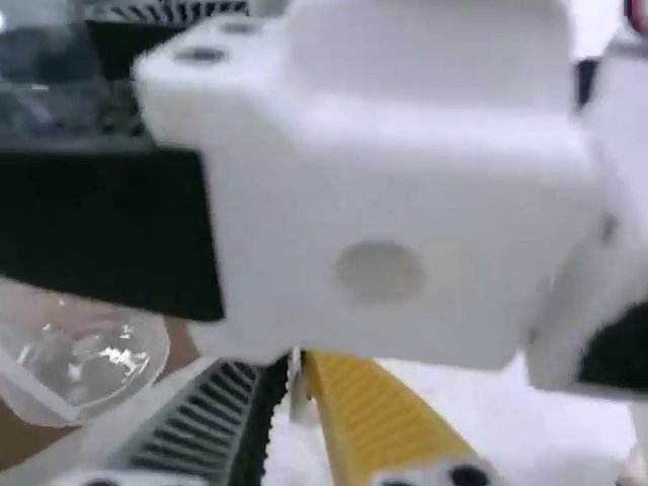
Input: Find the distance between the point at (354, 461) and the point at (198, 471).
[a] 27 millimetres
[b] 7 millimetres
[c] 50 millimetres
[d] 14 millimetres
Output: a
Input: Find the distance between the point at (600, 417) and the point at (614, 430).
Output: 7 millimetres
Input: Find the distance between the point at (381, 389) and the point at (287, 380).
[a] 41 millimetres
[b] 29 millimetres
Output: b
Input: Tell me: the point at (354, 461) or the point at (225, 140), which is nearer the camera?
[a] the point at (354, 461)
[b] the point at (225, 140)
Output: b
